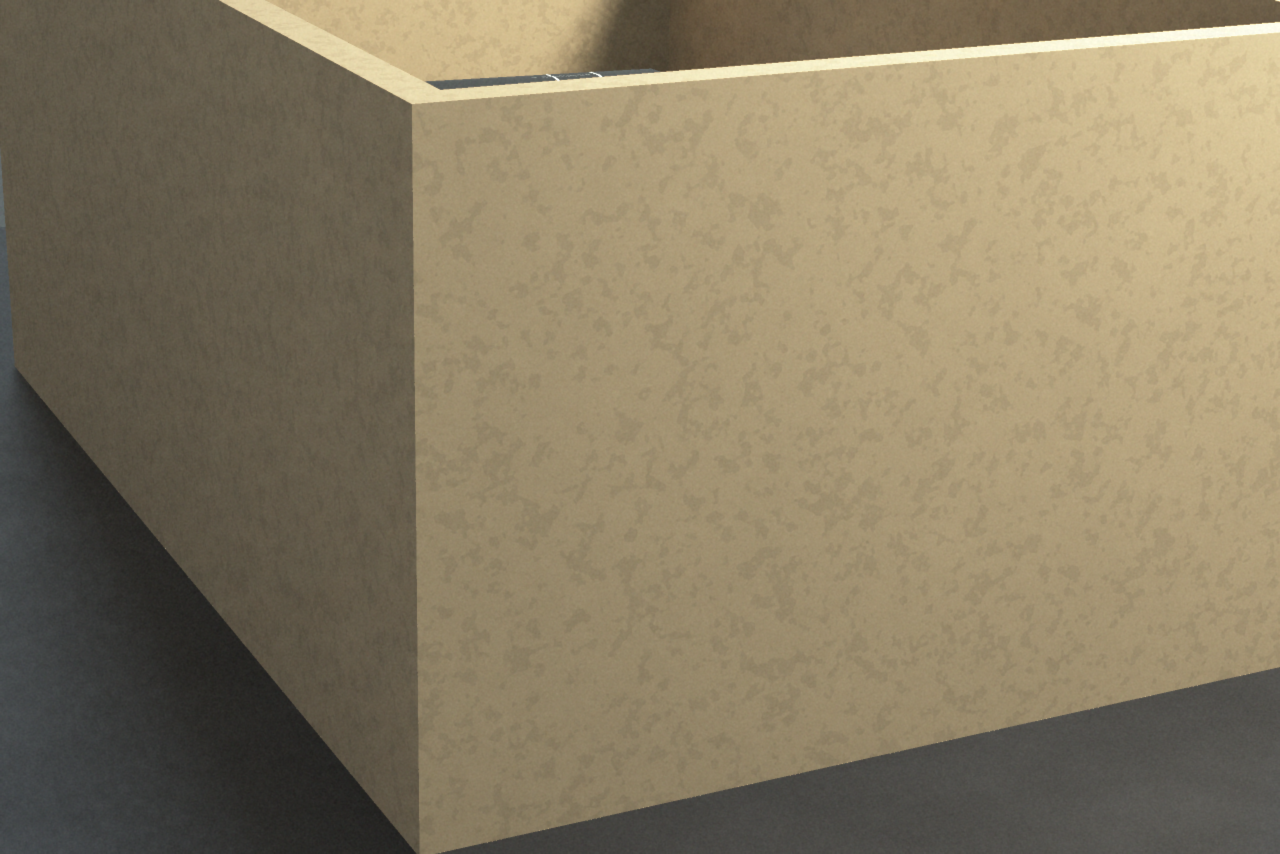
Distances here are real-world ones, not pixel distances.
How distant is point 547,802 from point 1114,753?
0.14 metres

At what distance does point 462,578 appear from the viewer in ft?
1.77

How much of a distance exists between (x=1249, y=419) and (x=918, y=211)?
121 millimetres

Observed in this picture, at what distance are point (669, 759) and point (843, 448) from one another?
8.3 centimetres

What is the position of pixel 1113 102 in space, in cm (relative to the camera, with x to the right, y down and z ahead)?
(10.9, -7.5, 57.8)

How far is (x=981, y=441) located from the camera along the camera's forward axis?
0.59 metres

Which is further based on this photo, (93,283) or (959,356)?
(93,283)

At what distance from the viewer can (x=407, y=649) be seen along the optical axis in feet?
1.79

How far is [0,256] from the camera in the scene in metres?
1.01

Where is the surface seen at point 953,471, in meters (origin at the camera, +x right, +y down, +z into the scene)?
(0.074, 0.011, 0.590)

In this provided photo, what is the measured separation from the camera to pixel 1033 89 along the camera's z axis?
56.6cm

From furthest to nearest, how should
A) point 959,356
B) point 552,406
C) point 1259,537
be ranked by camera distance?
point 1259,537 → point 959,356 → point 552,406

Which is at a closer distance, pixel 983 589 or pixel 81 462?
pixel 983 589

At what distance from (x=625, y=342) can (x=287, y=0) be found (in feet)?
1.23

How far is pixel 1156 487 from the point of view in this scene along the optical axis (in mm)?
621

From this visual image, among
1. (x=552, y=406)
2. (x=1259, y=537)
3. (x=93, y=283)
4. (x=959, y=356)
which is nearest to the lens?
(x=552, y=406)

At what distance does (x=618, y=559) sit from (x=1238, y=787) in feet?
0.53

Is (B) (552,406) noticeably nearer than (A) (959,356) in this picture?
Yes

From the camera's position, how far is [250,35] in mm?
586

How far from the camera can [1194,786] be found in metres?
0.59

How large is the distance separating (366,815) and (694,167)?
16.7cm

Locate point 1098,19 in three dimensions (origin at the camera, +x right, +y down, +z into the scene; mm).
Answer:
(129, -115, 702)

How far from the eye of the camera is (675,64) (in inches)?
36.91
